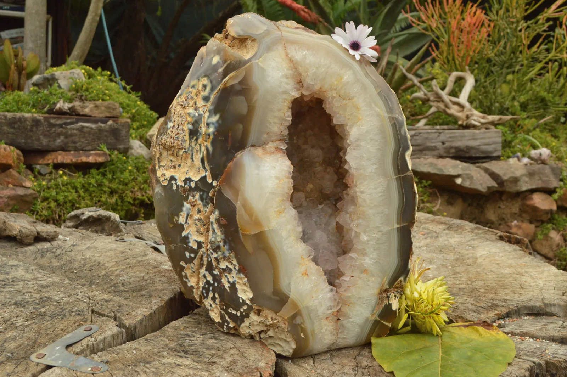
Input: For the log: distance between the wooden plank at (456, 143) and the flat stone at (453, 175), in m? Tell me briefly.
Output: Around 0.08 m, point to point.
